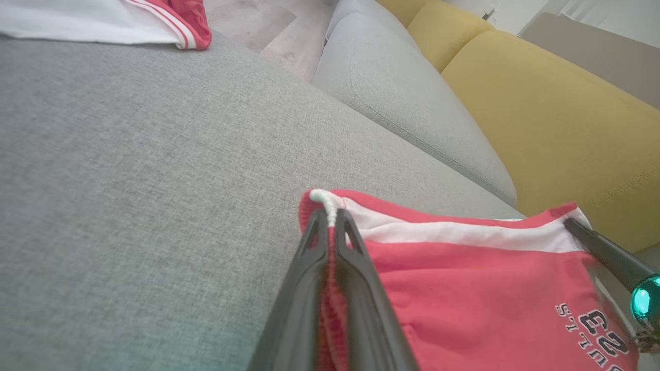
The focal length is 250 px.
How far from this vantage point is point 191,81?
174 millimetres

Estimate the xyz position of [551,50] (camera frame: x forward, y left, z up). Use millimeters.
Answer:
(1194, -1099, 729)

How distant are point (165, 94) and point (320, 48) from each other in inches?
69.79

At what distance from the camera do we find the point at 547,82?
2.512 ft

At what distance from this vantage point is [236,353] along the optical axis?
3.64 inches

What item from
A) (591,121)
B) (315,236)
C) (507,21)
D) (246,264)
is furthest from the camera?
(507,21)

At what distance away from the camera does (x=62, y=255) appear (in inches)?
3.26

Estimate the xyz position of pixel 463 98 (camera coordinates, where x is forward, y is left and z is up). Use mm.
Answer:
(1111, -592, 441)

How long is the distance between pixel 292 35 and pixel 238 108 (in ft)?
5.487

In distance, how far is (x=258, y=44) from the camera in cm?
119.1

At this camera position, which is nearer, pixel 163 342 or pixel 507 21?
pixel 163 342

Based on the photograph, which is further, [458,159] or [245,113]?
[458,159]

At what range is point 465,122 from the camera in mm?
708

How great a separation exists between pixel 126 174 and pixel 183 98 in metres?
0.072

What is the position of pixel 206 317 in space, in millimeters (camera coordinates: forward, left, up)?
(94, 47, -46)

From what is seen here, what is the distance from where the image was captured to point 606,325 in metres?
0.188

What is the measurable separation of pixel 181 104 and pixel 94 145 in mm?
57

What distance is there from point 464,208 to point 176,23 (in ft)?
1.034

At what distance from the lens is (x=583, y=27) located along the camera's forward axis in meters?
1.079

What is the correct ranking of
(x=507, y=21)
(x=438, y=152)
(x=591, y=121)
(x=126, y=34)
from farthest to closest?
(x=507, y=21)
(x=591, y=121)
(x=438, y=152)
(x=126, y=34)

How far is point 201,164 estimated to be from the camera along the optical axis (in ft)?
0.439

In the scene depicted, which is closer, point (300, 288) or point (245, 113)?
point (300, 288)

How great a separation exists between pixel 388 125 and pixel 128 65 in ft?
1.368
